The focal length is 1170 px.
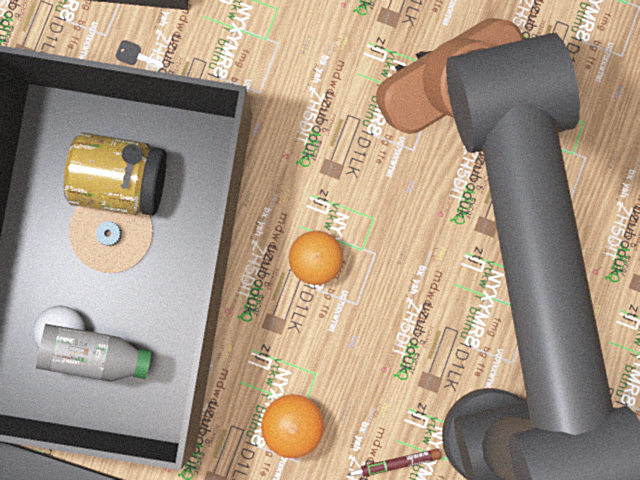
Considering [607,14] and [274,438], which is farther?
[607,14]

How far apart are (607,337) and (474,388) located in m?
0.161

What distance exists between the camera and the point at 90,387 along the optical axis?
1.297 metres

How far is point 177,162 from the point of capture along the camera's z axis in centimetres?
131.7

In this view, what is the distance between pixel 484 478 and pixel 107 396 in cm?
42.6

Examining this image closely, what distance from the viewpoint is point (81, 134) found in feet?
4.119

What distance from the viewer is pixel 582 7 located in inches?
52.82

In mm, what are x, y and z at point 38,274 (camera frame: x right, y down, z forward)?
(-314, 38, 1305)

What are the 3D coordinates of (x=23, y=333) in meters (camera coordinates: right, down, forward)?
(-0.329, 0.104, 1.300)

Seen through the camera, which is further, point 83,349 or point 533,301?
point 83,349

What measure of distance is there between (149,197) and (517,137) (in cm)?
46.7

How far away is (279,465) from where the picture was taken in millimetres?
1298

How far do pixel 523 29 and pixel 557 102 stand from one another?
0.434 metres

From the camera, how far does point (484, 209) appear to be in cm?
132.3

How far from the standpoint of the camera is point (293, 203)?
1.319 meters

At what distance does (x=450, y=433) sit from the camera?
4.167 ft
